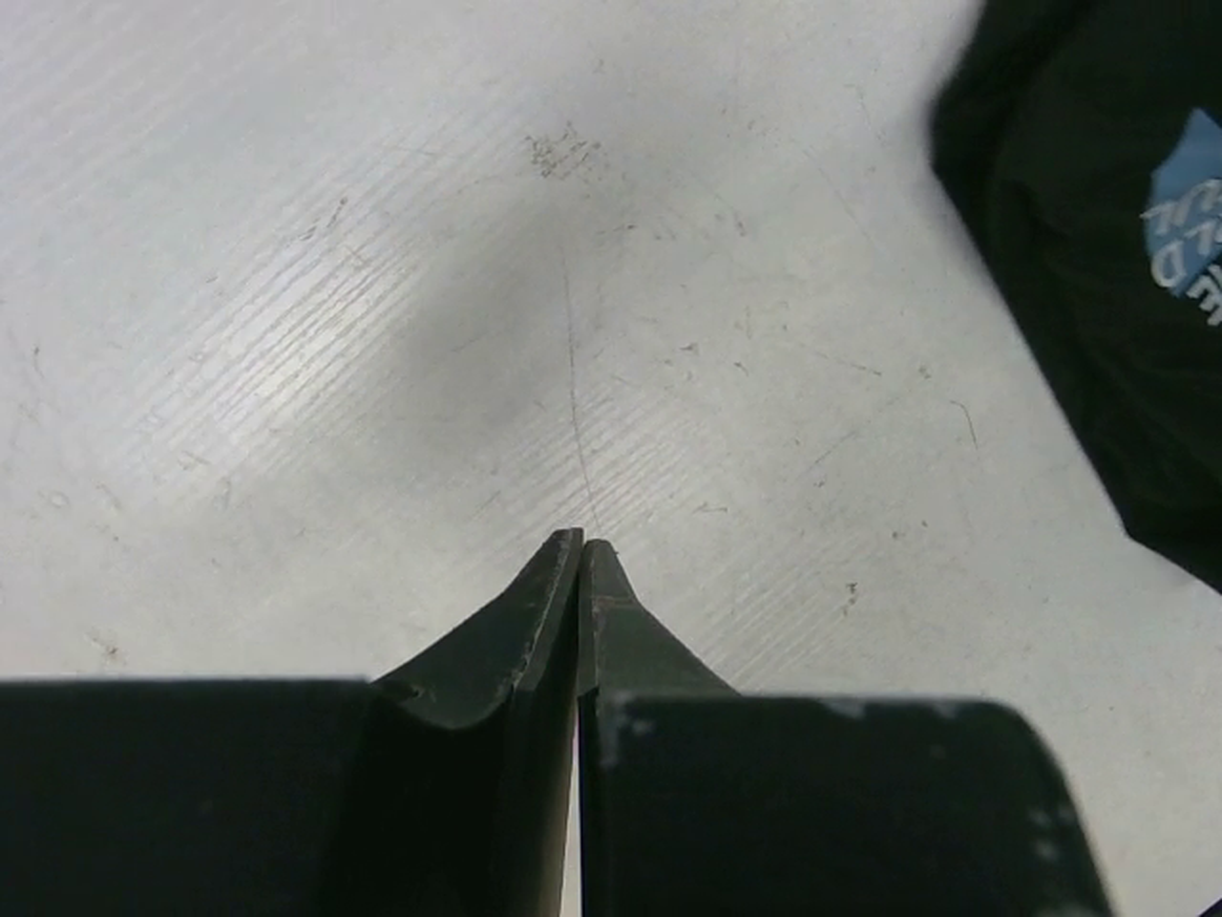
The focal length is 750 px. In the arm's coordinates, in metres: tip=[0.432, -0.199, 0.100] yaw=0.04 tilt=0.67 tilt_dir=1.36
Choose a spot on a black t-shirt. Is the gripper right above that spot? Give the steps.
Black t-shirt: pixel (1108, 325)
Going straight down, the gripper lands at: (542, 459)
Offset right in the image ~ 0.173 m
Offset up in the image ~ 0.040 m
Image right, in the arm's axes = (cos(yaw), sin(yaw)) = (cos(0.04), sin(0.04)) = (0.999, 0.040)
Image up, in the arm's axes = (-sin(yaw), cos(yaw)) = (-0.040, 0.999)
Move = offset right * image right + offset up * image up = 0.173 * (0.999, 0.040) + 0.040 * (-0.040, 0.999) = (0.171, 0.047) m
Target = tip + move = (0.432, -0.199) + (0.171, 0.047) = (0.603, -0.152) m
Distance to move = sqrt(0.171**2 + 0.047**2) = 0.177 m
Lined up (within 0.02 m)? 0.177 >= 0.02, so no
